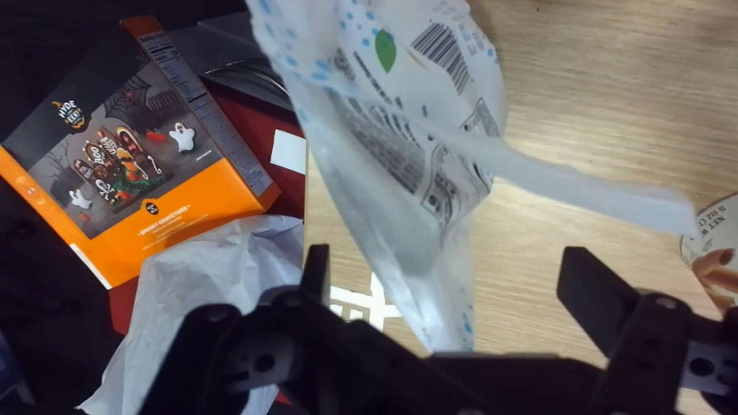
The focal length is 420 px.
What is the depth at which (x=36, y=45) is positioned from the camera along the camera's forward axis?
1.236m

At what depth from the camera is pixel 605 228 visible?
0.272 metres

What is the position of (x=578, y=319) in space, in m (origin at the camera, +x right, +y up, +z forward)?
(0.073, -0.038, 0.147)

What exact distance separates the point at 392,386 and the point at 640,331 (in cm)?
6.0

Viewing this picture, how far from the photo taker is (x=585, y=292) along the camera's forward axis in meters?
0.143

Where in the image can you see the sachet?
(397, 115)

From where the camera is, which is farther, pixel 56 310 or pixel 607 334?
pixel 56 310

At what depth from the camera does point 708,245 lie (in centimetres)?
24.9

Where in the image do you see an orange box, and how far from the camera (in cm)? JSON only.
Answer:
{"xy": [144, 167], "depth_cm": 51.1}

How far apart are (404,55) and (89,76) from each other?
45.9 cm

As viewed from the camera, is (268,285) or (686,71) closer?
(686,71)

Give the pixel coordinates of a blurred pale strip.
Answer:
(599, 187)

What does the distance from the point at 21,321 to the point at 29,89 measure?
3.959 ft

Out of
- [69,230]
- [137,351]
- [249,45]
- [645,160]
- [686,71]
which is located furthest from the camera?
[249,45]

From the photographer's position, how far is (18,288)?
1.805 meters

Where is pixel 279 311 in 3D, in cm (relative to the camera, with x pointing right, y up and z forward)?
(-2.3, -2.7, 11.1)

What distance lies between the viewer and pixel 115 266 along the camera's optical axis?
0.619 metres

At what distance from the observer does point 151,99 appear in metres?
0.460

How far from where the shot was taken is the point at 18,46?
1251 mm

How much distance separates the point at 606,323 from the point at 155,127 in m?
0.485
